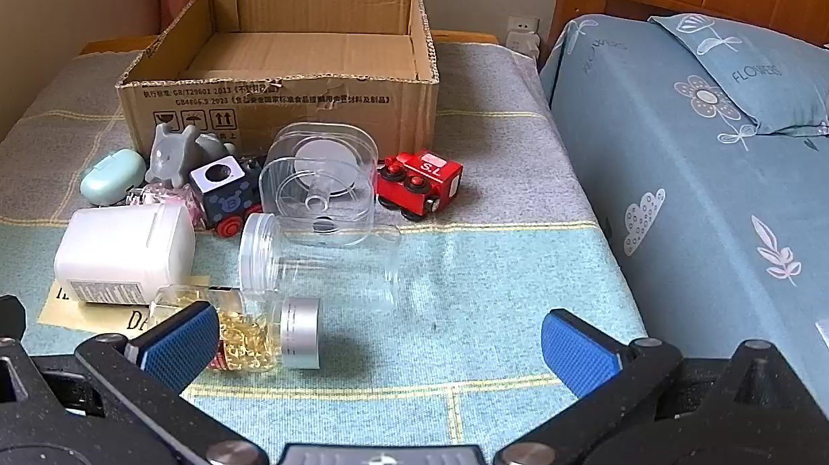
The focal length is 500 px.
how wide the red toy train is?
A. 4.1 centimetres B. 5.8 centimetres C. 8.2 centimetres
B. 5.8 centimetres
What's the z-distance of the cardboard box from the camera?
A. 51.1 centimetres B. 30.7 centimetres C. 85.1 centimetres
A. 51.1 centimetres
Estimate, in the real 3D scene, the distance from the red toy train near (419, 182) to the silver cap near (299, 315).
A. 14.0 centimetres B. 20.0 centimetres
A. 14.0 centimetres
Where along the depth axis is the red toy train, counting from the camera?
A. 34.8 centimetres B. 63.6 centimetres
A. 34.8 centimetres
